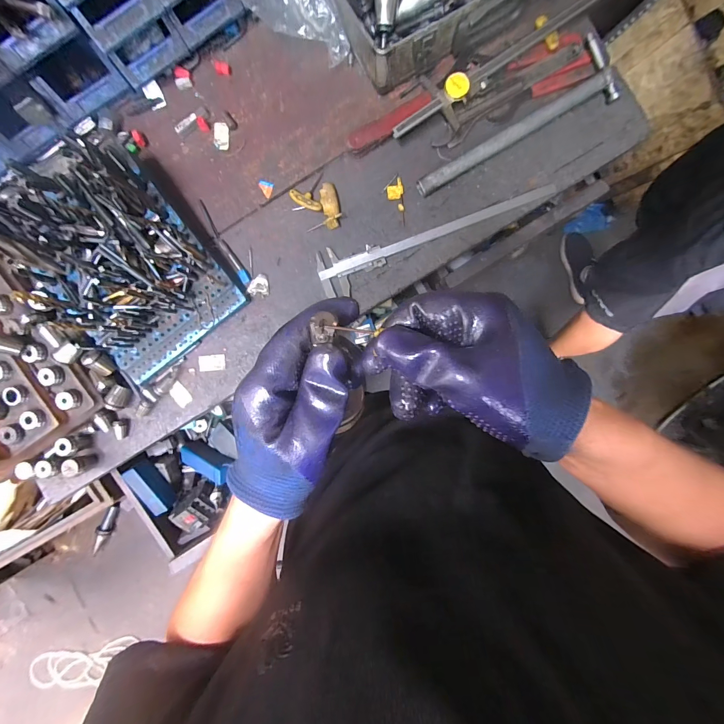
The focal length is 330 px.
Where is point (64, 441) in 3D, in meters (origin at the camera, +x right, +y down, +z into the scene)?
(-0.471, 0.127, 0.526)

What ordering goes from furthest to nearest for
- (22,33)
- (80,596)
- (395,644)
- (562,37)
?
(80,596) → (562,37) → (22,33) → (395,644)

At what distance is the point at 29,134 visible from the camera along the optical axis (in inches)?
20.26

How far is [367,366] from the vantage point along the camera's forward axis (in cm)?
22.2

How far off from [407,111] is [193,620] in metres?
0.69

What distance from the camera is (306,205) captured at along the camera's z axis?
53.8 centimetres

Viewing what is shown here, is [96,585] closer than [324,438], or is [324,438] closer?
[324,438]

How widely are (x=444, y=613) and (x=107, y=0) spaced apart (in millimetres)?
773

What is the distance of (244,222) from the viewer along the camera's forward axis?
55.1cm

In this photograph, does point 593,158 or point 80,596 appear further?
point 80,596

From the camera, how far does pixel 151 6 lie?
44.6 centimetres

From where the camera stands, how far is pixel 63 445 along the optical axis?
524 mm

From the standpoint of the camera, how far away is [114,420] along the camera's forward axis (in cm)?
55.1

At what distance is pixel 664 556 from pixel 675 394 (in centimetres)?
141.5

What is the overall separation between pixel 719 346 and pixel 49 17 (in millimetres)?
1919

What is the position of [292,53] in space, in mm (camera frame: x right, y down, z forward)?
(-112, -498, 535)

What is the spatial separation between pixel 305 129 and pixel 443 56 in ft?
0.79

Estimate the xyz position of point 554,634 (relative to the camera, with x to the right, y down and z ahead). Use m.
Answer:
(0.109, 0.154, 0.187)

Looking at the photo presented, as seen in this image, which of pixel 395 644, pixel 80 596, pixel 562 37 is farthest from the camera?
pixel 80 596

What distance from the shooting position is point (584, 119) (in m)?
0.53

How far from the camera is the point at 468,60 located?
51.3cm

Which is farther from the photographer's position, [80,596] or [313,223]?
[80,596]

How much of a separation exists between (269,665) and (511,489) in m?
0.21
